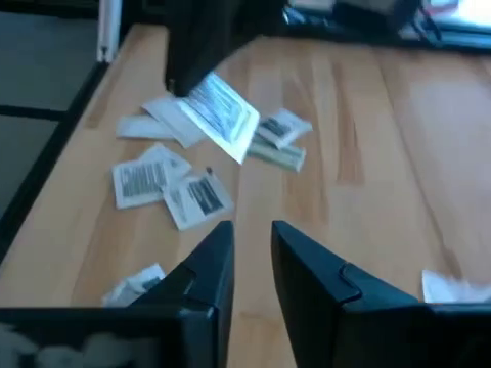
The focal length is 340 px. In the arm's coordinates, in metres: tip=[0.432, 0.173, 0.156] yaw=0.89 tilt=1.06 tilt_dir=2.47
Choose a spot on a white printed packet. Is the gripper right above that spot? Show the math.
White printed packet: at (221, 112)
Spot straight below the gripper: (244, 358)
Error right in the picture ≈ -0.014 m
Error up in the picture ≈ 0.073 m
Picture right, in the arm's axes = (cos(yaw), sin(yaw)) = (cos(0.89), sin(0.89)) = (0.629, 0.777)
Picture up, in the arm's axes = (-sin(yaw), cos(yaw)) = (-0.777, 0.629)
Move = error right · picture right + error up · picture up = -0.014 · (0.629, 0.777) + 0.073 · (-0.777, 0.629) = (-0.066, 0.035) m
Target = tip + move = (0.432, 0.173) + (-0.066, 0.035) = (0.366, 0.208) m
Length of the move = √((-0.066)² + 0.035²) = 0.075 m
Lined up (within 0.02 m)? 0.075 ≥ 0.02, so no
